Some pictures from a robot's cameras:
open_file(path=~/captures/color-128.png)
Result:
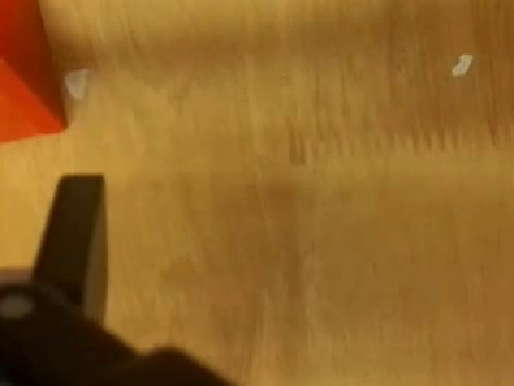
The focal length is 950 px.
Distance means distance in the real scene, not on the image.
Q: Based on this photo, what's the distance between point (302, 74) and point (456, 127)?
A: Around 0.04 m.
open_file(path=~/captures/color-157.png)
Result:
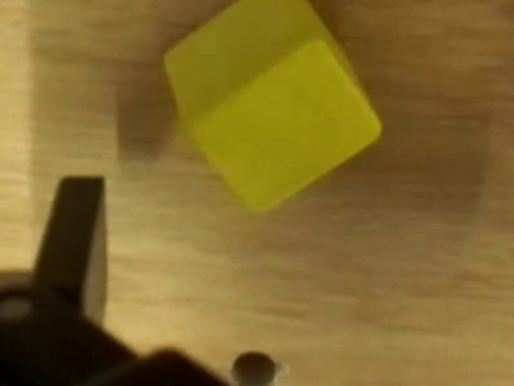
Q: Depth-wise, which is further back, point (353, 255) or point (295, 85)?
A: Point (353, 255).
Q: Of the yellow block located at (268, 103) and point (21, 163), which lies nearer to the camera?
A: The yellow block located at (268, 103).
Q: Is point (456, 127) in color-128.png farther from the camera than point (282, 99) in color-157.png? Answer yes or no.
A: Yes.
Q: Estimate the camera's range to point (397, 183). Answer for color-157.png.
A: Around 0.18 m.
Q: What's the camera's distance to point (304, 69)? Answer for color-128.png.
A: Around 0.24 m.
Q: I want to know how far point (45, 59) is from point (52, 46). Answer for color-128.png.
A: Around 0.01 m.
